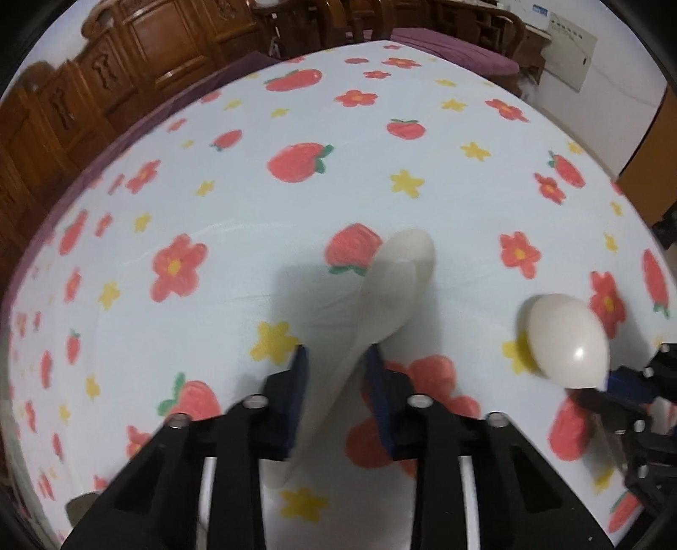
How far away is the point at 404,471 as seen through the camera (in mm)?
104

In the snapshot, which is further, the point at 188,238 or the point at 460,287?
the point at 188,238

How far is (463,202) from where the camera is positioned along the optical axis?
0.523 feet

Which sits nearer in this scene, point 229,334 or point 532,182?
point 229,334

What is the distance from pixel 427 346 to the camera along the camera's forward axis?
12.8cm

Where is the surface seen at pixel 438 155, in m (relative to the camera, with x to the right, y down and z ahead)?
(0.081, -0.106, 0.179)

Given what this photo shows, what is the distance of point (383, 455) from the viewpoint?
0.109 m

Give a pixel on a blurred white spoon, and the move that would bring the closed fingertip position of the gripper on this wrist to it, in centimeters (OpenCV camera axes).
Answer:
(394, 284), offset (2.9, -3.7, 0.0)

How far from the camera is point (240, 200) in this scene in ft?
0.589

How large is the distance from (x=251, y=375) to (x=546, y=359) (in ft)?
0.540

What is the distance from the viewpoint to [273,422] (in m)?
0.074

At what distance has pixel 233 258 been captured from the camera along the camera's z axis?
6.31 inches

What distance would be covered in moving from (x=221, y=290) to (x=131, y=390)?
0.348 ft

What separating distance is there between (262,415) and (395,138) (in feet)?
0.706

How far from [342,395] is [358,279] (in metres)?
0.064

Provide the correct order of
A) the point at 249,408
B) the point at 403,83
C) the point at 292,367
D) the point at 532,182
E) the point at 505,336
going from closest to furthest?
1. the point at 249,408
2. the point at 292,367
3. the point at 505,336
4. the point at 532,182
5. the point at 403,83

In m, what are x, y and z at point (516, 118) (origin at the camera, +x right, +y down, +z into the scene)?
(0.210, -0.199, 0.202)

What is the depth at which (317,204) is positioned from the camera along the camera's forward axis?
169 mm
